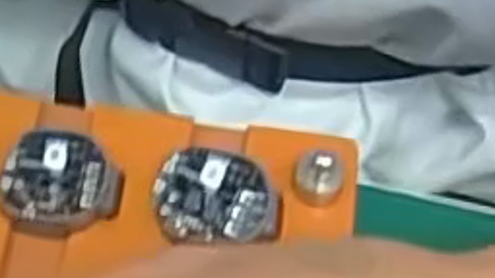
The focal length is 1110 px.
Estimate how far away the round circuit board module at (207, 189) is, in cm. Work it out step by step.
Edge pixels: (151, 200), (278, 200)
True size ≈ 3.1 cm
Apparent size = 278 − 151 = 127 px
Distance from the camera = focal length × true size ÷ apparent size = 1110 × 3.1 ÷ 127 = 27.1 cm
